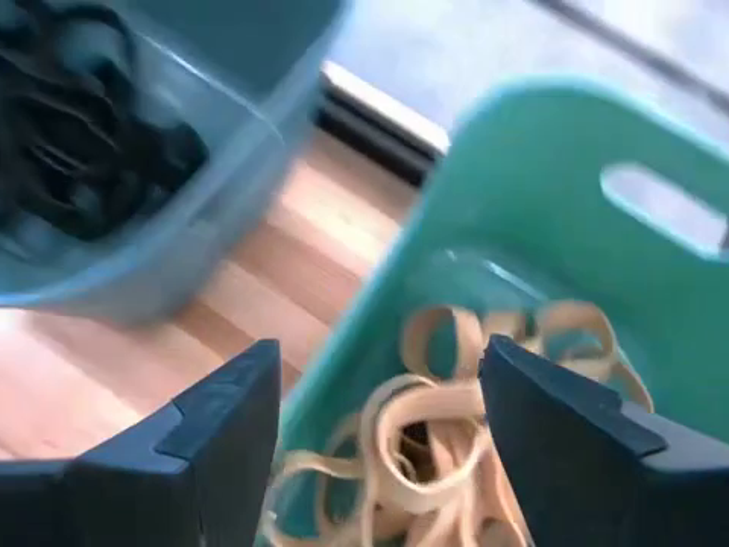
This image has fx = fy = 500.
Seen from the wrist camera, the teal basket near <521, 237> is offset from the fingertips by 82 mm right.
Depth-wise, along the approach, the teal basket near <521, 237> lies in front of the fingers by 148 mm.
